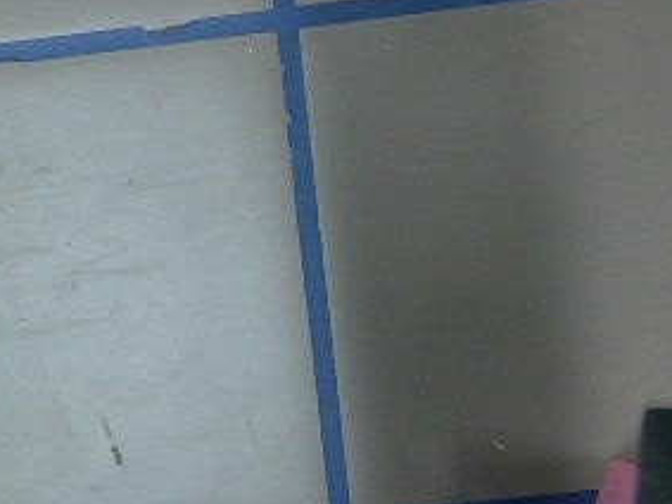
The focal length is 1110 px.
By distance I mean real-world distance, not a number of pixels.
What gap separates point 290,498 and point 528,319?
0.454 feet

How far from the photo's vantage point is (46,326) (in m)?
0.510

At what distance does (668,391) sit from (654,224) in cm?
7.8

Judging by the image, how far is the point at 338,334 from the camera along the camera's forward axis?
0.517 metres

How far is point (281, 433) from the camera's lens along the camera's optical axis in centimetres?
52.7

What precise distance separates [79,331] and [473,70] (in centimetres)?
21.5

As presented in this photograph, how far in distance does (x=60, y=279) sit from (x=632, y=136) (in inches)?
10.40

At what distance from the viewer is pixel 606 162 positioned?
1.654 ft

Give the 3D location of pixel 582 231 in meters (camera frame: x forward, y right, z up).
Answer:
(0.511, 0.109, 0.010)

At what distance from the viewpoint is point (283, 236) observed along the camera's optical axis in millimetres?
505

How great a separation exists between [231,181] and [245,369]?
0.088 m

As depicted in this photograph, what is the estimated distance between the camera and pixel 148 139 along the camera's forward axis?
19.37 inches

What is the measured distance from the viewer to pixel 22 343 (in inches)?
20.11

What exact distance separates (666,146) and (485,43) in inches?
3.61

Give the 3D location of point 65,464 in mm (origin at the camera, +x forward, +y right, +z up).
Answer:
(525, -128, -101)

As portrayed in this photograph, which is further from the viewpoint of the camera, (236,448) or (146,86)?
(236,448)

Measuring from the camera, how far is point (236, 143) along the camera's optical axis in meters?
0.494

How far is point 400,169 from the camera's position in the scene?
1.642 feet

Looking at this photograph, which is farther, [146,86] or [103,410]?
[103,410]

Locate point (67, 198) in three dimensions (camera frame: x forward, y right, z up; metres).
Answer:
(0.496, -0.122, 0.024)

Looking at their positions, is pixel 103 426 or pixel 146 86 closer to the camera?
pixel 146 86
